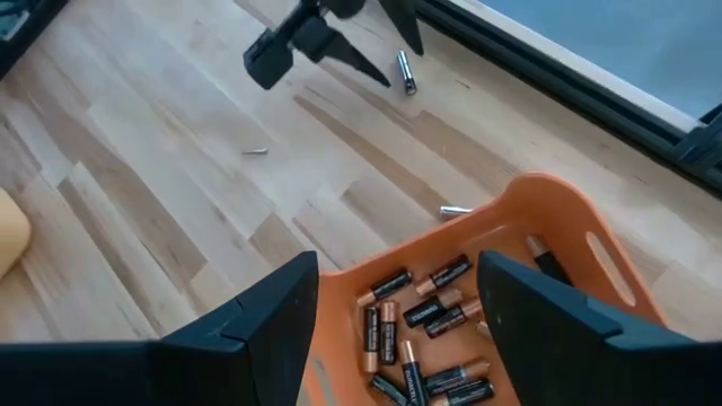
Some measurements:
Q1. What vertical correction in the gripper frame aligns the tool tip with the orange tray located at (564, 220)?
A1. 4.1 cm down

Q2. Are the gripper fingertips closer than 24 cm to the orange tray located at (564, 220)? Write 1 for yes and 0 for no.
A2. 1

